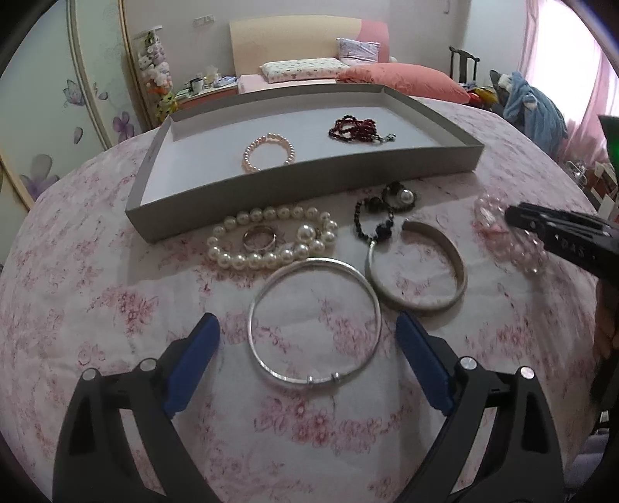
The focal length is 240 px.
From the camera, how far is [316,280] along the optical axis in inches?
5.22

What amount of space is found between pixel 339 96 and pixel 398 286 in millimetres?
297

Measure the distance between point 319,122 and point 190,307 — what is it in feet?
0.808

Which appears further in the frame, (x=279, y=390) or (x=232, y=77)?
(x=232, y=77)

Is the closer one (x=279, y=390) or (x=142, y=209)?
(x=279, y=390)

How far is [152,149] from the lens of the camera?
18.4 centimetres

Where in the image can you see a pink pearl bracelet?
[269, 151]

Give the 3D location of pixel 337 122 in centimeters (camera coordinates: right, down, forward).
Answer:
(3.4, -15.1, 24.6)

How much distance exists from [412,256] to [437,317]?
4.2 centimetres

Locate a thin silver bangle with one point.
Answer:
(313, 321)

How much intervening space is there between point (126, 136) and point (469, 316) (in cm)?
198.8

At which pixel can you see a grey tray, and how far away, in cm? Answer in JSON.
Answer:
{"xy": [310, 182], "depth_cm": 15.8}

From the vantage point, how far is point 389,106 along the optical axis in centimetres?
29.9

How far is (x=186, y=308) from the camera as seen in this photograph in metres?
0.121

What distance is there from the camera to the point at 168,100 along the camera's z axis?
137.7 centimetres

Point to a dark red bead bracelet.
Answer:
(356, 129)

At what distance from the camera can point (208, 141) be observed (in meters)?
0.237

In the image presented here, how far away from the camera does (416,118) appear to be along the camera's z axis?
26.4cm

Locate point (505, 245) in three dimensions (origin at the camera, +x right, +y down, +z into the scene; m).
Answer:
(0.163, -0.006, 0.146)

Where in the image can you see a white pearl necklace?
(271,240)

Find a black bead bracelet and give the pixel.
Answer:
[381,214]

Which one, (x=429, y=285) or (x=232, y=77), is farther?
(x=232, y=77)

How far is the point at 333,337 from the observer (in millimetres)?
113
